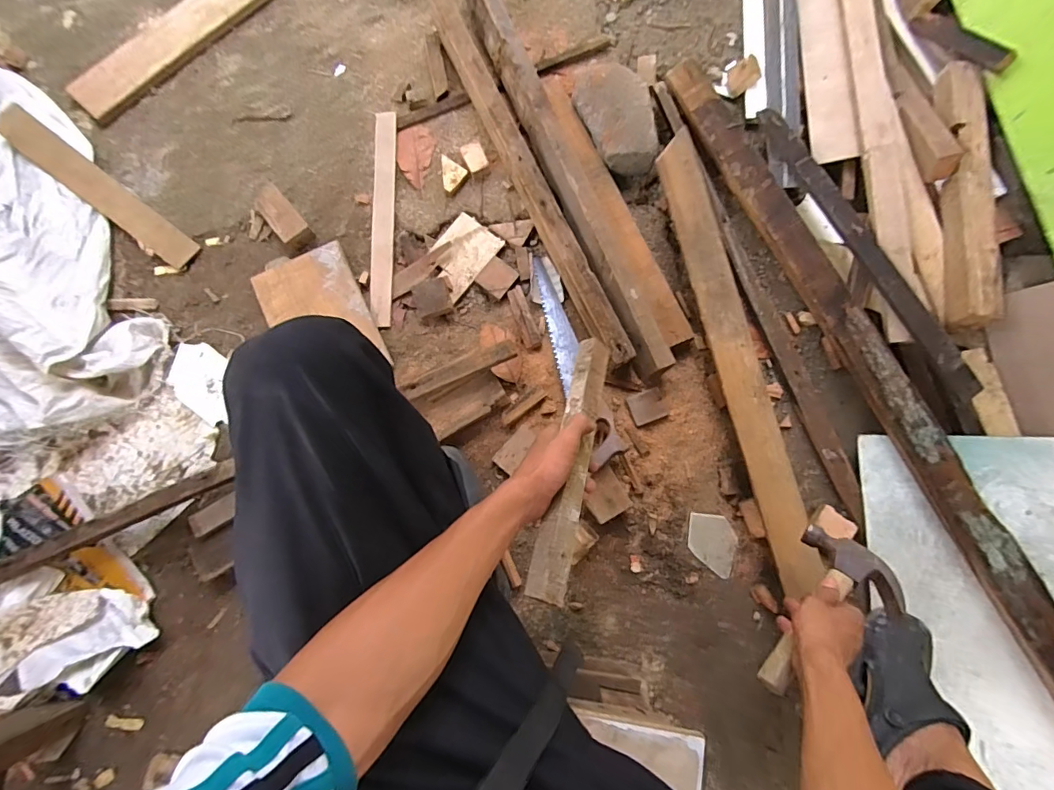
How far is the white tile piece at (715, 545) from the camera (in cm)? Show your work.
Edge pixels: (720, 515), (720, 578)
Real size ≈ 10.2 cm
Apparent size = 578 - 515 = 63 px
Focal length ≈ 470 px
Distance = focal length · real size / apparent size = 470 · 10.2 / 63 = 76.1 cm
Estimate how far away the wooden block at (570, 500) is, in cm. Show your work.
Edge pixels: (592, 337), (543, 602)
Real size ≈ 29.4 cm
Apparent size = √((592 - 543)² + (602 - 337)²) = 269 px
Distance = focal length · real size / apparent size = 470 · 29.4 / 269 = 51.4 cm
